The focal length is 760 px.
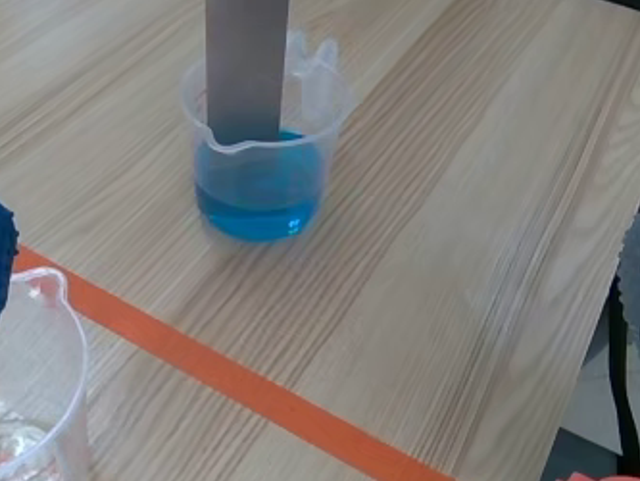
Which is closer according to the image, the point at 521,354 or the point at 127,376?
the point at 127,376

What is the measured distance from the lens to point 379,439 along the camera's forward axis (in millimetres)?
366

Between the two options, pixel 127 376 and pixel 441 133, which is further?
pixel 441 133

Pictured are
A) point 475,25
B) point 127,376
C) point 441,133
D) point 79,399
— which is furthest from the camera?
point 475,25

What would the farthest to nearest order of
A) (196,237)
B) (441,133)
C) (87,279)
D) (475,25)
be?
(475,25)
(441,133)
(196,237)
(87,279)

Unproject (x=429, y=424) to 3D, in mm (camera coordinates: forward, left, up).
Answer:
(376, -53, -90)

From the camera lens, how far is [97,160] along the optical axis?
481mm

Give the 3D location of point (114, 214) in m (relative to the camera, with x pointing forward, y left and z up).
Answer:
(0.448, 0.125, 0.016)

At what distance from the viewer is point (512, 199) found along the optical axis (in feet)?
1.66

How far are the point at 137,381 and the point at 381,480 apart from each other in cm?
12.6

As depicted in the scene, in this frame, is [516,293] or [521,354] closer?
[521,354]

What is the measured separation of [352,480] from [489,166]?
261mm

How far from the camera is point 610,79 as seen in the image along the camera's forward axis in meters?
0.63

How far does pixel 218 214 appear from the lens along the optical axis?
0.42 m

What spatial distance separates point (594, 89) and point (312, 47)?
224 millimetres

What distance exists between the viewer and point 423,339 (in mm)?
413

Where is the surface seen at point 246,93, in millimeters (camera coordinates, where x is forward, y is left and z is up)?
(396, 39, 77)

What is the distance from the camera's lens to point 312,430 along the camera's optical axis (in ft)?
1.19

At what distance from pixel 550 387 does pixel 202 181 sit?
0.21 m

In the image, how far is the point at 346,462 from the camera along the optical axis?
0.35 m

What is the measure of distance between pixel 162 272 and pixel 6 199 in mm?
113

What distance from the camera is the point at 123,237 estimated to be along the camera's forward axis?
436mm

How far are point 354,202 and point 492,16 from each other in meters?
0.29
